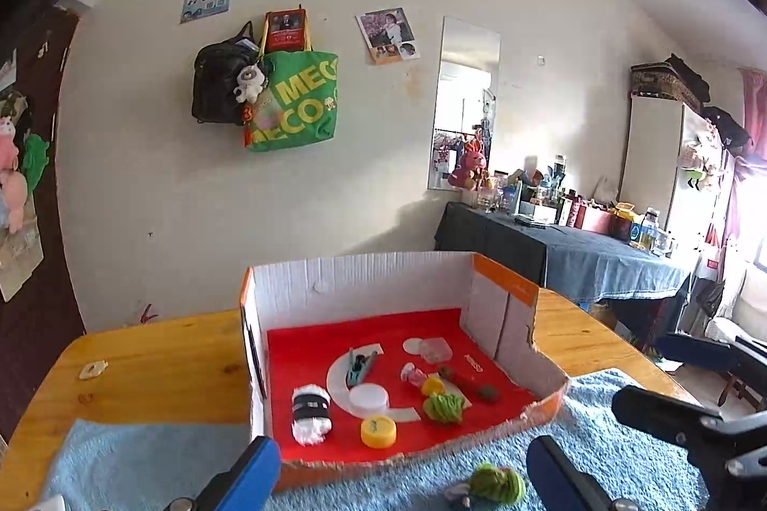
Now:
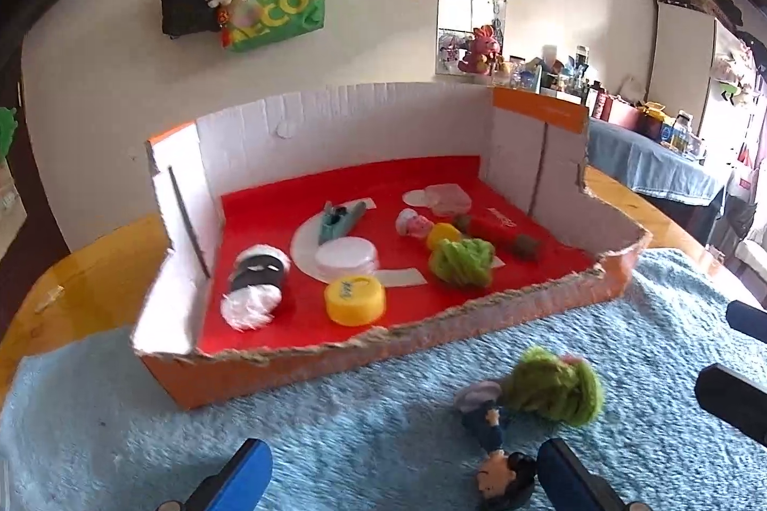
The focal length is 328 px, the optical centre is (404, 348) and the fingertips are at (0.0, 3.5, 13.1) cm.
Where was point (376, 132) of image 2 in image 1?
[386, 292]
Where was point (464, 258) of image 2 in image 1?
[445, 407]
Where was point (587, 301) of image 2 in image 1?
[527, 427]
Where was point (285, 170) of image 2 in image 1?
[317, 316]
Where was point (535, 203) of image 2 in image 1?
[498, 351]
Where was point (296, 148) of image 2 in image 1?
[327, 301]
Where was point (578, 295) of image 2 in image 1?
[520, 424]
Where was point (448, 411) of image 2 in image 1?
[437, 498]
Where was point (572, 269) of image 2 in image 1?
[518, 405]
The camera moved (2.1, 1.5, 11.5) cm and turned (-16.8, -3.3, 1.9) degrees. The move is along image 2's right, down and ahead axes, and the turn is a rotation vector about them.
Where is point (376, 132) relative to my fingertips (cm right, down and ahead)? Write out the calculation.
Same point in image 1: (386, 292)
Lens distortion: too large to triangulate
Depth: about 24.8 cm
Right of the camera: about -2.5 cm
Down from the camera: about -19.6 cm
Offset = (right, down, depth) - fingertips = (-2.5, -19.6, 24.8) - (0.0, 3.5, 13.1) = (-2.5, -23.1, 11.7) cm
Would the fingertips close on that exact spot? no
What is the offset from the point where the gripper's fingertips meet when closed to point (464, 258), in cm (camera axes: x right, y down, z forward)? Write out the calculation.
Same point in image 1: (445, 407)
Lens distortion: too large to triangulate
Depth: about 17.0 cm
Right of the camera: about 3.2 cm
Down from the camera: about -4.9 cm
Offset = (right, down, depth) - fingertips = (3.2, -4.9, 17.0) - (0.0, 3.5, 13.1) = (3.2, -8.4, 3.9) cm
Would the fingertips close on that exact spot? no
